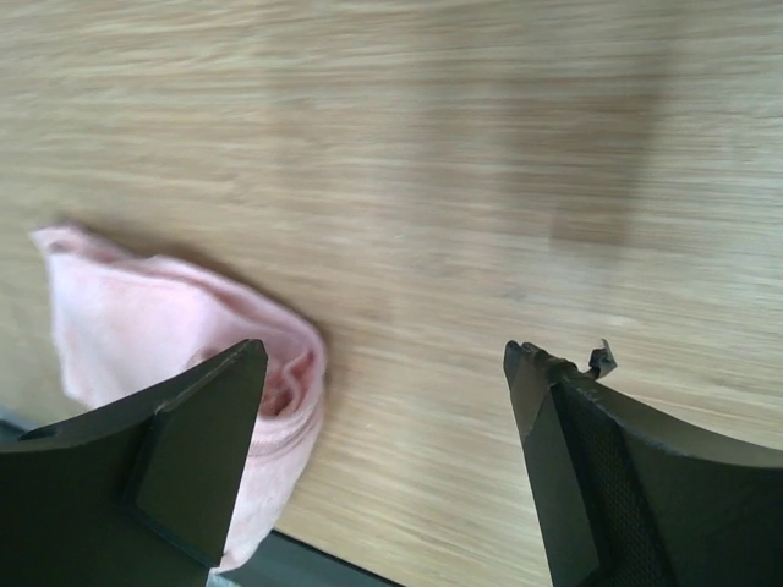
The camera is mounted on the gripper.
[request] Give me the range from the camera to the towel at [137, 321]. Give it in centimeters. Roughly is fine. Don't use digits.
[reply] Twenty-nine centimetres
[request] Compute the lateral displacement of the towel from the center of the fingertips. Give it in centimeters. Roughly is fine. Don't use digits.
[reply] Left by sixteen centimetres
